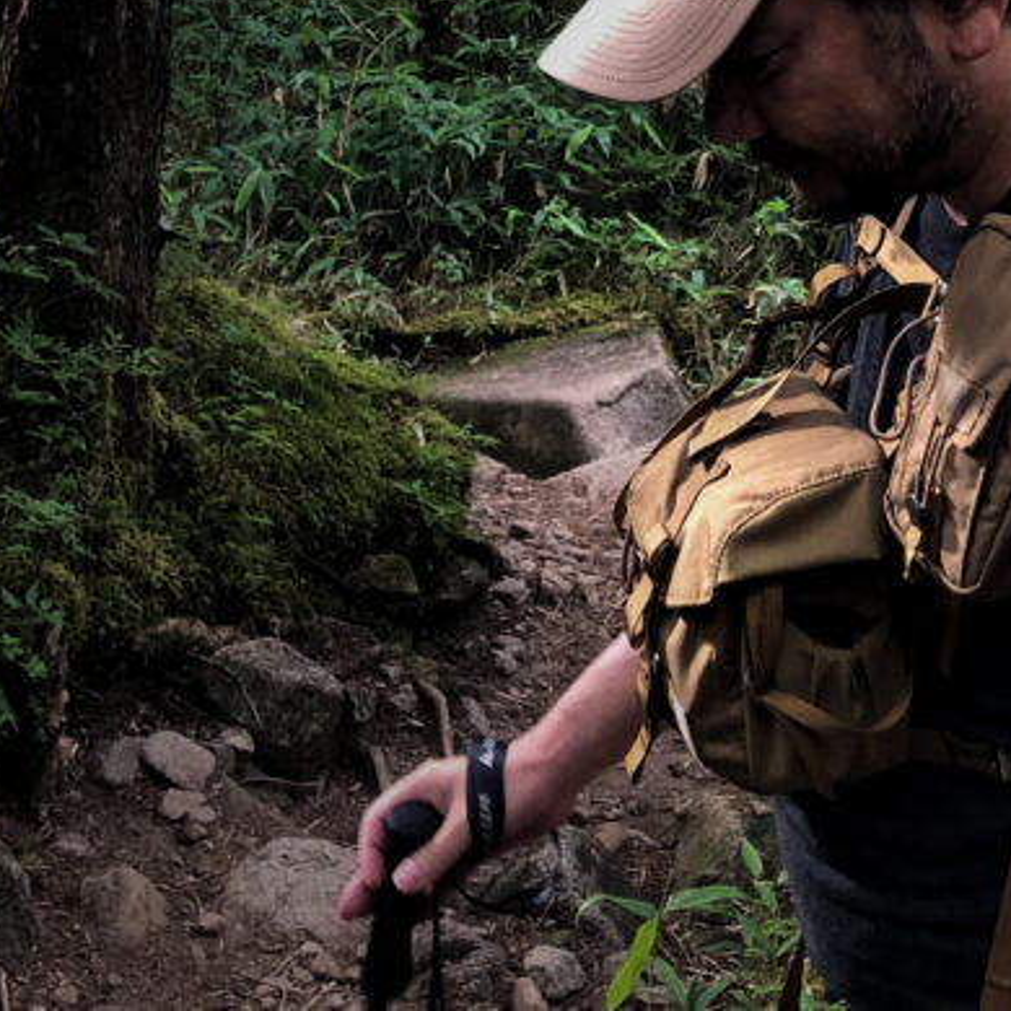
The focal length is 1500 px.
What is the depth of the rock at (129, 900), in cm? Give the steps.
Opposite edges: (81, 905), (167, 905)
Real size ≈ 20.7 cm
Apparent size = 167 - 81 = 86 px
Depth = focal length * real size / apparent size = 1500 * 20.7 / 86 = 361.0 cm
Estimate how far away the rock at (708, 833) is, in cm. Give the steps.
Opposite edges: (717, 790), (695, 884)
Real size ≈ 26.0 cm
Apparent size = sqrt((717 - 695)^2 + (884 - 790)^2) = 97 px
Depth = focal length * real size / apparent size = 1500 * 26.0 / 97 = 402.1 cm
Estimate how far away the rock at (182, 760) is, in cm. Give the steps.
Opposite edges: (141, 741), (212, 777)
Real size ≈ 21.6 cm
Apparent size = sqrt((212 - 141)^2 + (777 - 741)^2) = 80 px
Depth = focal length * real size / apparent size = 1500 * 21.6 / 80 = 405.0 cm
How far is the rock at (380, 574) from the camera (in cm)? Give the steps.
Opposite edges: (348, 580), (420, 586)
Real size ≈ 23.7 cm
Apparent size = sqrt((420 - 348)^2 + (586 - 580)^2) = 72 px
Depth = focal length * real size / apparent size = 1500 * 23.7 / 72 = 493.8 cm
